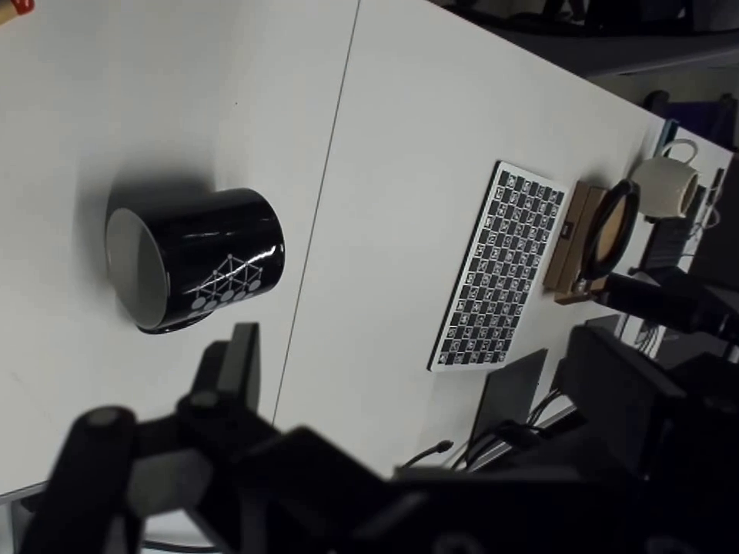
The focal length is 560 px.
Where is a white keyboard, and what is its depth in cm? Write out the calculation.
Pixel: (498, 270)
Edges: (469, 368), (535, 174)
Span in pixels = √((535 - 469)² + (368 - 174)²) = 205 px
Actual span ≈ 29.5 cm
Distance from the camera = focal length × actual span / span in pixels = 560 × 29.5 / 205 = 80.6 cm
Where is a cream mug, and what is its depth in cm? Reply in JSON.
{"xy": [663, 185], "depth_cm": 103.7}
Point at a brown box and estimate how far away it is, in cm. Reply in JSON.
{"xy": [571, 238], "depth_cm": 91.8}
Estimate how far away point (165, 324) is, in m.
0.350
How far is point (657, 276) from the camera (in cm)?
141.6
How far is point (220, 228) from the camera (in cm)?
35.9
